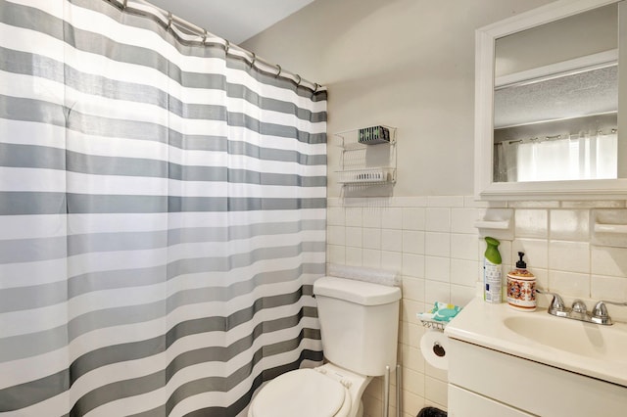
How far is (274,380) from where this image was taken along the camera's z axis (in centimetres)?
131

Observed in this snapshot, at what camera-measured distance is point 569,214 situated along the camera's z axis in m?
1.05

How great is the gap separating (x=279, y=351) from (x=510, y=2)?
75.0 inches

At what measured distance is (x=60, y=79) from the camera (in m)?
0.86

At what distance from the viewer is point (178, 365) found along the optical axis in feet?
3.90

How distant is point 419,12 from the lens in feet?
4.65

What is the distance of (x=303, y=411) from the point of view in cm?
112

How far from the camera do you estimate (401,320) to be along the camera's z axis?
1.47 metres

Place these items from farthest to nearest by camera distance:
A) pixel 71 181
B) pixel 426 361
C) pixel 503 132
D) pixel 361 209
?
pixel 361 209 > pixel 426 361 > pixel 503 132 > pixel 71 181

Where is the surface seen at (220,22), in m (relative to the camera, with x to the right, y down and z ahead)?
(-0.64, -1.30, 2.04)

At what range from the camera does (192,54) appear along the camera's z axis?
1.21m

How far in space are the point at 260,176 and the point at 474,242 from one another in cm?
104

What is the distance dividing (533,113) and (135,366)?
1.70 m

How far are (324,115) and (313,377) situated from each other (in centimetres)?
140

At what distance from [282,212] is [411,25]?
3.74 feet

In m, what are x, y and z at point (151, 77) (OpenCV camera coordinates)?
(-0.58, -0.47, 1.05)

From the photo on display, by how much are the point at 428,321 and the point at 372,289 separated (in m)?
0.30

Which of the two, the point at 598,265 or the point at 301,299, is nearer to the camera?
the point at 598,265

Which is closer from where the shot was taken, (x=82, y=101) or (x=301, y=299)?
(x=82, y=101)

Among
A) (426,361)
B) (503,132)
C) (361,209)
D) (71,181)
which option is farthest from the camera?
(361,209)

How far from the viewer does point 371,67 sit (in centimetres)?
159

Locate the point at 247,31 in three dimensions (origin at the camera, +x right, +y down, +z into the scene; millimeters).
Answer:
(-488, -1305, 2162)

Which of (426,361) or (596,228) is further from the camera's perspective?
(426,361)
